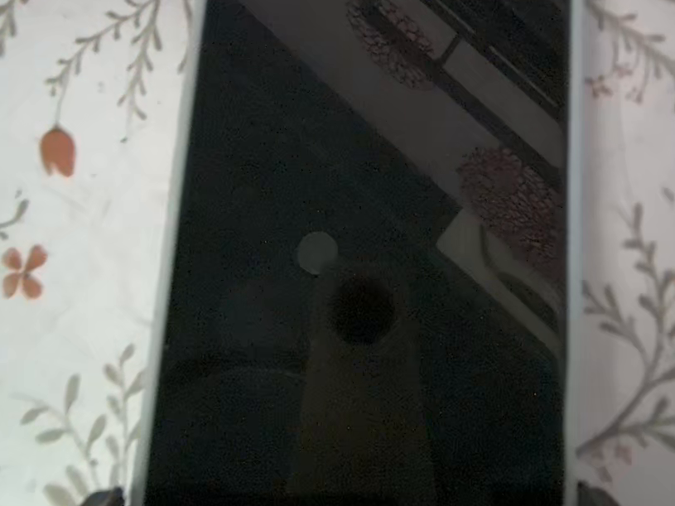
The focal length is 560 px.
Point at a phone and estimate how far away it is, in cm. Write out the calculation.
Location: (358, 155)
Opposite edges: (164, 285), (565, 307)
Size in pixels = √((565 − 164)² + (307 − 285)²) = 402 px
Actual size ≈ 7.2 cm
Depth = focal length × actual size / size in pixels = 560 × 7.2 / 402 = 10.0 cm
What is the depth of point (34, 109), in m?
0.132
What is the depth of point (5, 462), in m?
0.117
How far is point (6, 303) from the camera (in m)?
0.124
